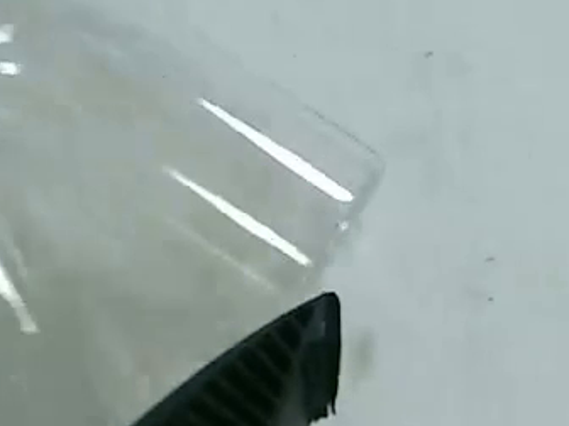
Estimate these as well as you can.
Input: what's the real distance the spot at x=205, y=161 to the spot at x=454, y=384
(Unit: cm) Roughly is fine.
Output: roughly 9cm
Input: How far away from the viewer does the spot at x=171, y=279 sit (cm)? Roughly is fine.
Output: 19cm from the camera.
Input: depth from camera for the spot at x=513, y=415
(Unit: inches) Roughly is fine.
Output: Its depth is about 8in.
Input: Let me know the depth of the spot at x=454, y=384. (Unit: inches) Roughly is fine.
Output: The depth is 8in.
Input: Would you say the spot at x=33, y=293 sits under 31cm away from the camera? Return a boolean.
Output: True
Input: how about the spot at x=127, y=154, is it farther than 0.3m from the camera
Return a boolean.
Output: False
